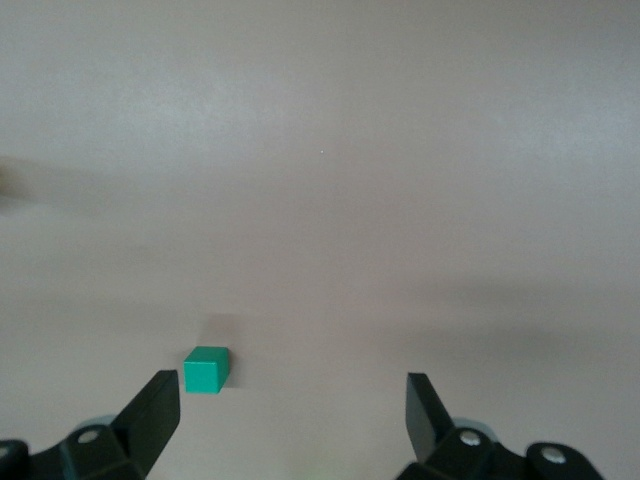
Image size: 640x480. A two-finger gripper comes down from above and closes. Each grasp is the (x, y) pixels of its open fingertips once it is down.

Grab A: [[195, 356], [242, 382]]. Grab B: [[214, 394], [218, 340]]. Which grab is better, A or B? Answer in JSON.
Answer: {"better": "B", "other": "finger_hits_object"}

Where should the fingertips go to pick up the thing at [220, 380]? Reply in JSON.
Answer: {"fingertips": [[181, 357], [234, 357]]}

